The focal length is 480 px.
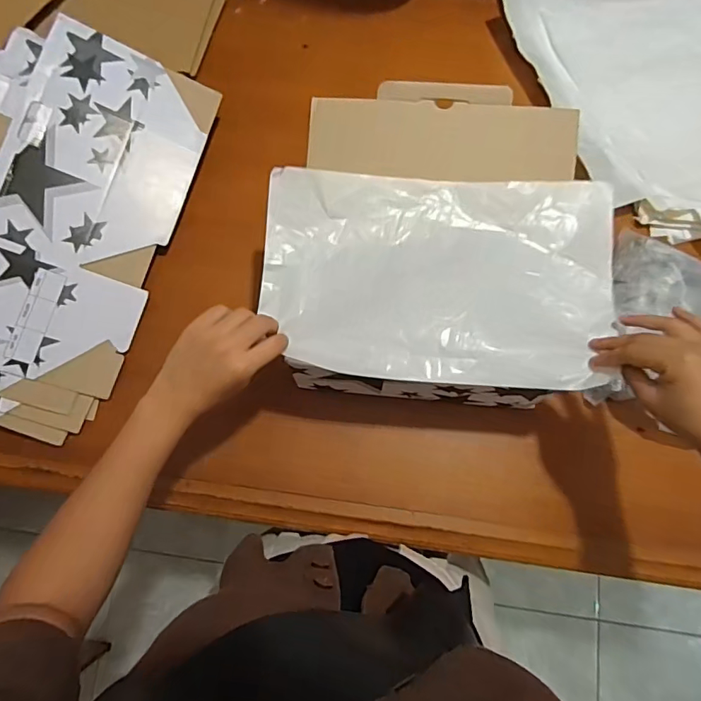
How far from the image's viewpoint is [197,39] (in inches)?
26.50

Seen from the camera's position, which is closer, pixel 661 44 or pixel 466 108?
pixel 466 108

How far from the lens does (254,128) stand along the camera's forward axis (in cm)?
68.4

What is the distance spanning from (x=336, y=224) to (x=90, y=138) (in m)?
0.33

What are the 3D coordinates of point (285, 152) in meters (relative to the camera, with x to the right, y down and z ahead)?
(-0.095, -0.288, 0.693)

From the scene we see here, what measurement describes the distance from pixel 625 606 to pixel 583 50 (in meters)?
1.19

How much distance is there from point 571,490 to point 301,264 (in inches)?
15.72

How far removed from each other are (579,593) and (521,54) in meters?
1.16

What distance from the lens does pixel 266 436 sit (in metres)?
0.57

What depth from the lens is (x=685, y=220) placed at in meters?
0.60

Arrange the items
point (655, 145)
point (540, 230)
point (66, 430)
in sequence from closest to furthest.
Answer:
point (540, 230)
point (66, 430)
point (655, 145)

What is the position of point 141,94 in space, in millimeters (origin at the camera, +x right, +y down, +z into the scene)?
(-261, -320, 587)

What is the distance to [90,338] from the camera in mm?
567

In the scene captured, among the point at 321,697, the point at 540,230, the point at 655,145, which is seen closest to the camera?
the point at 321,697

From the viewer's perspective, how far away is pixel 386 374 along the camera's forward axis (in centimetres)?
46.6

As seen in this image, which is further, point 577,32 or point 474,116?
point 577,32

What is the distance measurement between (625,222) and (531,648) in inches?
39.06

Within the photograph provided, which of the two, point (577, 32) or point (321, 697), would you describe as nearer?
point (321, 697)

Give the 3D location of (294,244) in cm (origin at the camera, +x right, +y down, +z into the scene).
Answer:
(-5.9, -11.1, 50.0)

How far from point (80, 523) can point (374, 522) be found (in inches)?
12.04

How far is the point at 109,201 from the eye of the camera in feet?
1.89

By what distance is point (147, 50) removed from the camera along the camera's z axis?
645 mm

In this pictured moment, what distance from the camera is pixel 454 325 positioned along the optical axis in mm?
465
